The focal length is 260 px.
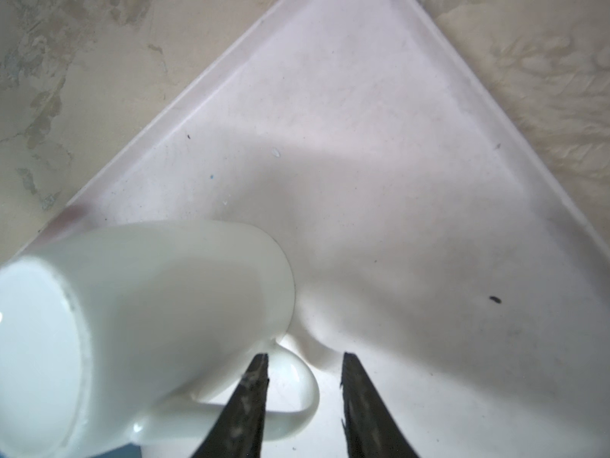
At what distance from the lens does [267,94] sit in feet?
0.54

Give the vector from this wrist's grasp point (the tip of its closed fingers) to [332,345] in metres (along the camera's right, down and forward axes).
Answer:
(0.016, 0.012, 0.051)

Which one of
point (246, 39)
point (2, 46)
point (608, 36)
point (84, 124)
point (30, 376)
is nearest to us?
point (30, 376)

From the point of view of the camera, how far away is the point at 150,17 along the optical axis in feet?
0.68

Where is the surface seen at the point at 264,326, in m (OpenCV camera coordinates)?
(-0.020, 0.044, 0.125)

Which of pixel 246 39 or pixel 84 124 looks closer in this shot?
pixel 246 39

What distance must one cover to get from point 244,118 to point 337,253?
0.339 ft

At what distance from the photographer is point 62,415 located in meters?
0.06

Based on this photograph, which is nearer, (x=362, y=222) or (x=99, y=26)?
(x=362, y=222)

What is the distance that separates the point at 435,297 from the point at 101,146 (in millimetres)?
271

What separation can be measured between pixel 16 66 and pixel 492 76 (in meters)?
0.42

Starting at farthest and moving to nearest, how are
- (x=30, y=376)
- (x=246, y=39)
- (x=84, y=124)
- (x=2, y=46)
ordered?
(x=2, y=46)
(x=84, y=124)
(x=246, y=39)
(x=30, y=376)

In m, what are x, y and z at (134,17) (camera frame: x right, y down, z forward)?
(-0.142, -0.165, 0.212)

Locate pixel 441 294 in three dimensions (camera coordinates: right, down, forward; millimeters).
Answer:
(69, 31, 130)

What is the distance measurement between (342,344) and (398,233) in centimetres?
6.5

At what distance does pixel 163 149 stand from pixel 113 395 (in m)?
0.17

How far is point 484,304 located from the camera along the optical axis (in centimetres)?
12.4

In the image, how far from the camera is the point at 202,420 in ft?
0.26

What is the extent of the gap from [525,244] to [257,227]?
5.52 inches

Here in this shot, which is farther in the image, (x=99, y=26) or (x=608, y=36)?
(x=99, y=26)

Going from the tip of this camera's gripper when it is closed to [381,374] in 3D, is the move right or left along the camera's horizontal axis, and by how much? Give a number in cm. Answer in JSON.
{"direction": "right", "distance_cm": 4.1}

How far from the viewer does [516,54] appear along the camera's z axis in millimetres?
127

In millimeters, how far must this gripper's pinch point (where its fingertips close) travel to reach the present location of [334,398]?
65

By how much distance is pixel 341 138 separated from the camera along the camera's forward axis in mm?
149

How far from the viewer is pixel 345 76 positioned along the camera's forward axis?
150mm

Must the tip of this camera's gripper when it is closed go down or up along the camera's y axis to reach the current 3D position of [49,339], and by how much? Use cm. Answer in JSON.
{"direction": "up", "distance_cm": 2.3}

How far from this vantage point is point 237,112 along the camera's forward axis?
0.564 feet
